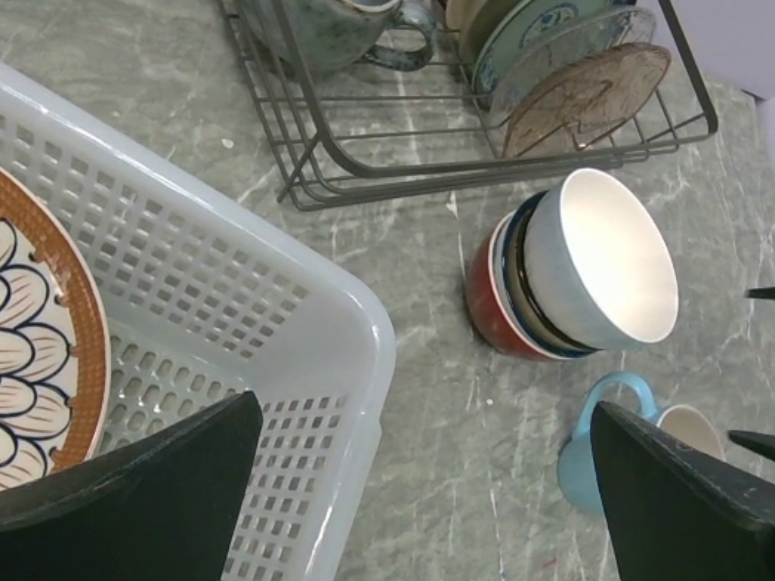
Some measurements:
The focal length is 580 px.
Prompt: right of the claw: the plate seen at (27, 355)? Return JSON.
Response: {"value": false}

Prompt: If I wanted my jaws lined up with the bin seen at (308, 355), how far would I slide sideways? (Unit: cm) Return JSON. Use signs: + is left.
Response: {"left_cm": 7}

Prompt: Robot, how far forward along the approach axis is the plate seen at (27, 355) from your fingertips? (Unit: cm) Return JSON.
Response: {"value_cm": 6}

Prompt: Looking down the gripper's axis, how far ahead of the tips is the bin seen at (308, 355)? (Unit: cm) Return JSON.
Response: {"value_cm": 11}

